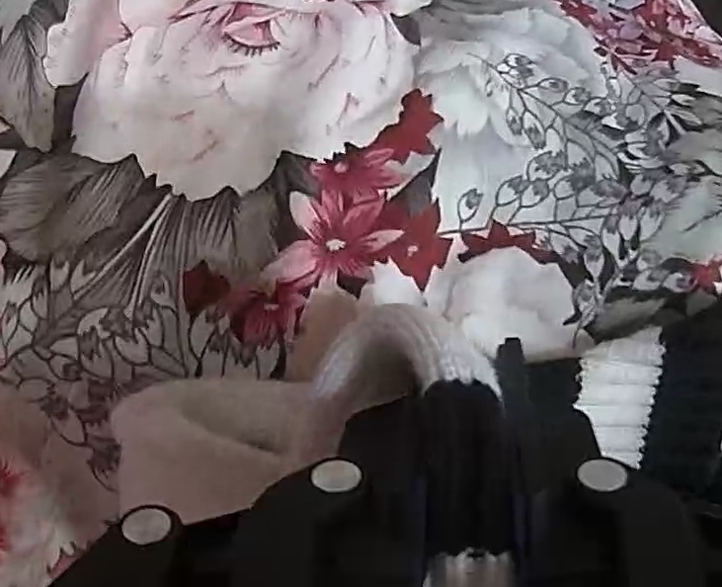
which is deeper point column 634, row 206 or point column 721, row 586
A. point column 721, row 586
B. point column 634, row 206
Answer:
B
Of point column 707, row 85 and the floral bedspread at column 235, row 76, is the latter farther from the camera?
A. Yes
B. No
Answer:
B
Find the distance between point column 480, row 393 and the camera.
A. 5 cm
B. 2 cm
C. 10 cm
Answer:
C
